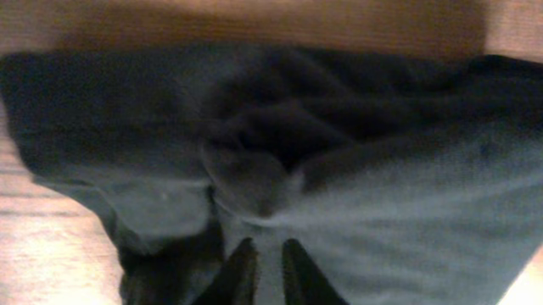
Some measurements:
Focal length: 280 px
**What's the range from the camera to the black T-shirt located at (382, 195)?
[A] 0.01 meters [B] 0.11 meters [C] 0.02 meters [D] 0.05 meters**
B

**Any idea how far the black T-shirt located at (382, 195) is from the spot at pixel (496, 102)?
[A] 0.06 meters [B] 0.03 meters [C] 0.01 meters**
A

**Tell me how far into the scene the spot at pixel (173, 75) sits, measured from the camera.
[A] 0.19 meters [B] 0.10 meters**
B

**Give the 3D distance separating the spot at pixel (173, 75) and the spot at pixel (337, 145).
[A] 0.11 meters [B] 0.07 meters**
B

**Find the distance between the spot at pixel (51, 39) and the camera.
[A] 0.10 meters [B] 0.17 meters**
A

